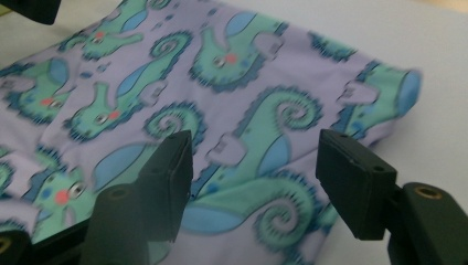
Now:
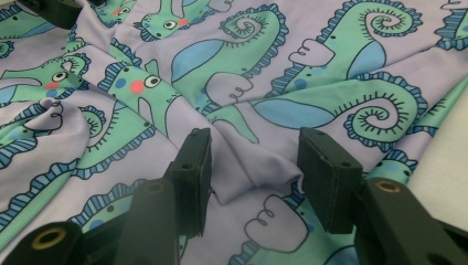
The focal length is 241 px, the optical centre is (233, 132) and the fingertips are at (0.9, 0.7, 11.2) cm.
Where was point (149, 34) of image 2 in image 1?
[78, 133]
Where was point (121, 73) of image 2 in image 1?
[47, 182]
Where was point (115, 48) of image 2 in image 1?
[41, 152]
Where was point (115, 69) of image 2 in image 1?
[40, 178]
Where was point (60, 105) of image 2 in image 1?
out of view
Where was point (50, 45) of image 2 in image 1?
out of view
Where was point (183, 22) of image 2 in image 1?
[114, 116]
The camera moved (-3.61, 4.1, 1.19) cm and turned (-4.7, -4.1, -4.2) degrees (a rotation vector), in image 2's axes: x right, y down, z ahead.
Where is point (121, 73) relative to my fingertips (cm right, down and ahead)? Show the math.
Match in image 1: (47, 182)
Lens distortion: small
Without the rotation = (47, 182) rotated by (4.7, 4.1, 4.2) degrees = (73, 147)
Disparity in y = 147 - 73 = 74 px
Pixels from centre = 147 - 132 = 15 px
Depth = (focal length * move down - pixels from centre * move ahead) / disparity = (241 * 4.1 - 15 * 1.19) / 74 = (988.1 - 17.85) / 74 = 970.25 / 74 = 13.1 cm
Right of the camera = (x - centre x) * depth / focal length = (121 - 233) * 13.1 / 241 = -6.1 cm
Down from the camera = (y - centre y) * depth / focal length = (73 - 132) * 13.1 / 241 = -3.2 cm
From the fingertips = (right, down, depth) - fingertips = (-6.1, -3.2, 13.1) - (0.9, 0.7, 11.2) = (-7.0, -3.9, 1.9) cm
Between the fingers? no
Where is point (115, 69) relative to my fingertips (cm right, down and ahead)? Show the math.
Match in image 1: (40, 178)
Lens distortion: small
Without the rotation = (40, 178) rotated by (4.7, 4.1, 4.2) degrees = (67, 143)
Disparity in y = 143 - 69 = 74 px
Pixels from centre = 143 - 132 = 11 px
Depth = (focal length * move down - pixels from centre * move ahead) / disparity = (241 * 4.1 - 11 * 1.19) / 74 = (988.1 - 13.09) / 74 = 975.01 / 74 = 13.2 cm
Right of the camera = (x - centre x) * depth / focal length = (115 - 233) * 13.2 / 241 = -6.5 cm
Down from the camera = (y - centre y) * depth / focal length = (69 - 132) * 13.2 / 241 = -3.5 cm
From the fingertips = (right, down, depth) - fingertips = (-6.5, -3.5, 13.2) - (0.9, 0.7, 11.2) = (-7.4, -4.2, 2.0) cm
Between the fingers? no
